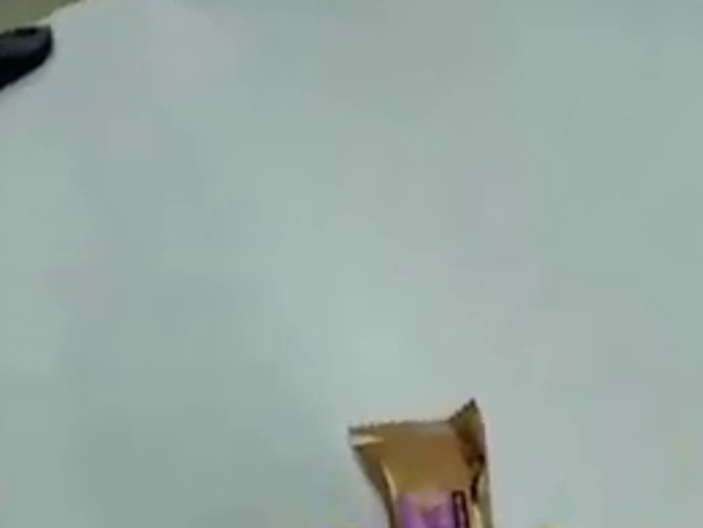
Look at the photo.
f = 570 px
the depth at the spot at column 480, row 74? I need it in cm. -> Estimated at 28 centimetres.
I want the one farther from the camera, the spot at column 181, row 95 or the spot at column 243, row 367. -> The spot at column 181, row 95 is further away.
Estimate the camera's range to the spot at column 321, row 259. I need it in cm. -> The camera is 22 centimetres from the spot at column 321, row 259.
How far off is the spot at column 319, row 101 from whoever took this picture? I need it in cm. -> Somewhere near 29 centimetres.
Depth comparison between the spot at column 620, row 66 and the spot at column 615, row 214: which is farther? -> It's the spot at column 620, row 66.
